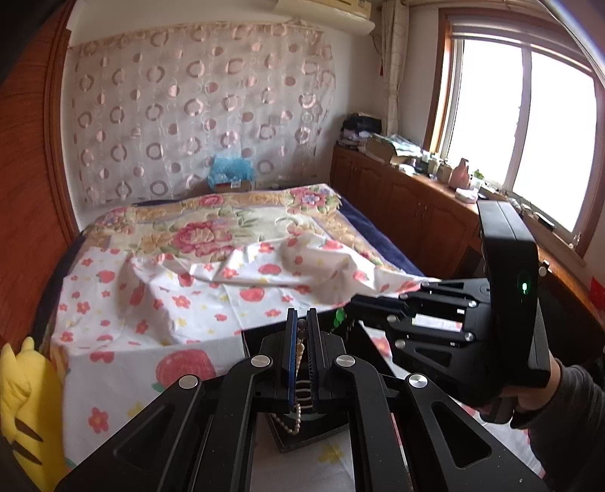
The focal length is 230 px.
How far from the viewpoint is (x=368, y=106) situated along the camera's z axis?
1.90m

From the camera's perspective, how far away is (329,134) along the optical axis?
1969 millimetres

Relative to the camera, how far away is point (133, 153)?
4.404ft

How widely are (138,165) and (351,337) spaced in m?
1.98

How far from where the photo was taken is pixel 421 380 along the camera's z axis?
6.6cm

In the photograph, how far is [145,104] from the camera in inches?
45.88

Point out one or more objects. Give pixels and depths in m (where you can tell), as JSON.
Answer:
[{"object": "pearl necklace", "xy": [301, 348]}, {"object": "green beads", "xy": [339, 316], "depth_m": 0.216}, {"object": "strawberry-print sheet", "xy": [151, 303], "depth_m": 0.507}, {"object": "yellow plush toy", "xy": [27, 409]}, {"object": "black jewelry tray", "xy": [321, 432]}]

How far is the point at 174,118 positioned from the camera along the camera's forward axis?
4.441 ft

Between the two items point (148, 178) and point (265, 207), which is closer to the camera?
point (265, 207)

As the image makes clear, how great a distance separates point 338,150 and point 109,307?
2.14 m

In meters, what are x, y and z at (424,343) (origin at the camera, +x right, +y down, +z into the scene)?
(0.081, 0.057, 0.131)

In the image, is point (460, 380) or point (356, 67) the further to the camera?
point (356, 67)

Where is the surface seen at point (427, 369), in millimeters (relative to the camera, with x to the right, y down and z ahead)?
(74, 66, 112)

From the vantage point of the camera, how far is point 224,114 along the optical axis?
5.015ft

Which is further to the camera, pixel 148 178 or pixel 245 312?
pixel 148 178

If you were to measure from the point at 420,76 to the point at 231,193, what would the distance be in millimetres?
1860

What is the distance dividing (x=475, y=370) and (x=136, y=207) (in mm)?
1423

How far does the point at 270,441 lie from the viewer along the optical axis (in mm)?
180
